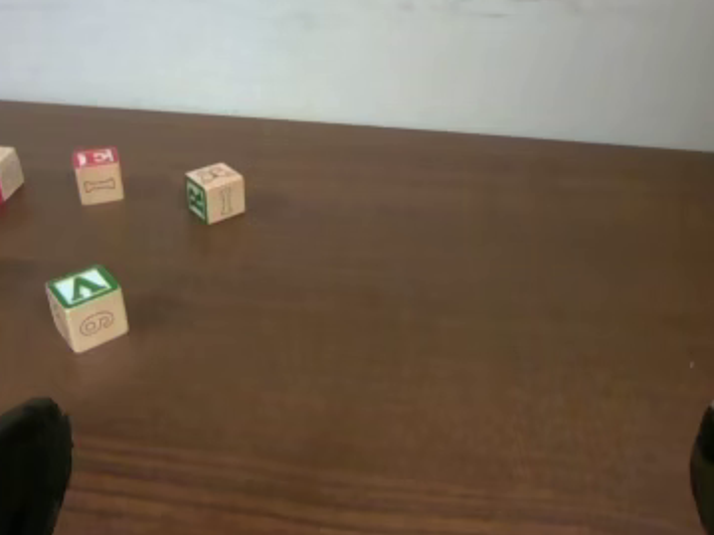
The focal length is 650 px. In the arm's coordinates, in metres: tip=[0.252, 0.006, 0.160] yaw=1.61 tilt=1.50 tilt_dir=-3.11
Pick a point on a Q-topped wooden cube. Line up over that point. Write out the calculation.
Q-topped wooden cube: pixel (213, 183)
Where the gripper would land: below the picture
Error right in the picture ~ -0.108 m
Error up in the picture ~ 0.332 m
Picture right, in the arm's axes = (cos(yaw), sin(yaw)) = (cos(1.61), sin(1.61)) = (-0.039, 0.999)
Picture up, in the arm's axes = (-sin(yaw), cos(yaw)) = (-0.999, -0.039)
Move = error right * picture right + error up * picture up = -0.108 * (-0.039, 0.999) + 0.332 * (-0.999, -0.039) = (-0.327, -0.121) m
Target = tip + move = (0.252, 0.006) + (-0.327, -0.121) = (-0.075, -0.115) m
Distance to move = sqrt((-0.327)**2 + (-0.121)**2) = 0.349 m
Already lined up (within 0.02 m)? 0.349 >= 0.02, so no
